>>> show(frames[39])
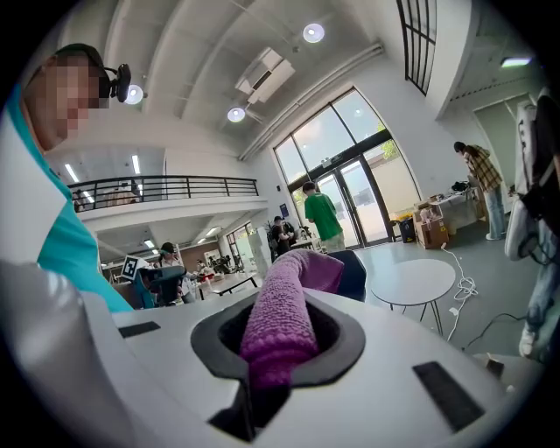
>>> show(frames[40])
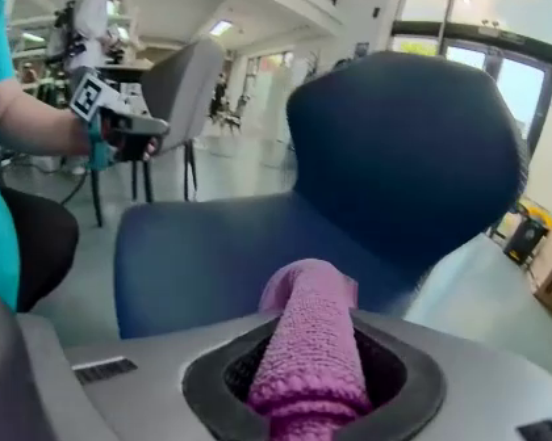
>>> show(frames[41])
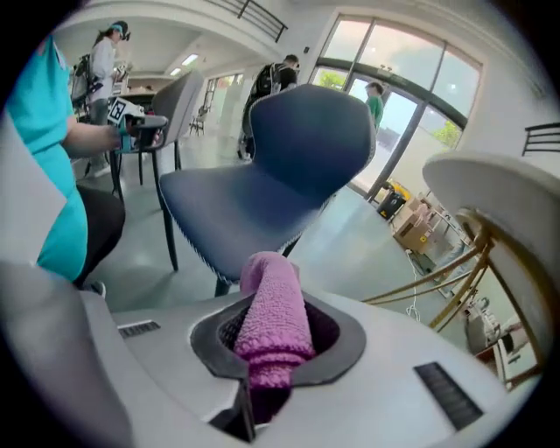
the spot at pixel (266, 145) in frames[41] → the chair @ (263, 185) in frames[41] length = 0.18 meters
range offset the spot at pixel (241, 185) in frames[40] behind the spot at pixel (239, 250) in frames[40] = 1.28 meters
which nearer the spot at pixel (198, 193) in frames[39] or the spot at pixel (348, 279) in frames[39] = the spot at pixel (348, 279) in frames[39]
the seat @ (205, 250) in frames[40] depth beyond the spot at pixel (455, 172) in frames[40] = 0.10 meters
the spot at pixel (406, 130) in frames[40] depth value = 0.24 meters
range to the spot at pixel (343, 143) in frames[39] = 3.27 meters
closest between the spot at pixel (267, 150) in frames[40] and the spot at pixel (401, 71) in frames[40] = the spot at pixel (401, 71) in frames[40]
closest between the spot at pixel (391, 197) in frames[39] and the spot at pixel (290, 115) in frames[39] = the spot at pixel (391, 197) in frames[39]
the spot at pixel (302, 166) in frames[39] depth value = 4.28 meters
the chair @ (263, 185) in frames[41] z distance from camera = 0.43 meters
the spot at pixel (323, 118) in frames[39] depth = 3.45 meters
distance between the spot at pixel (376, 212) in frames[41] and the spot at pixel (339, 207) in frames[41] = 1.23 meters
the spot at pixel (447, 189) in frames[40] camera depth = 0.20 meters
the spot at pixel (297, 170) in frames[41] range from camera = 0.43 meters
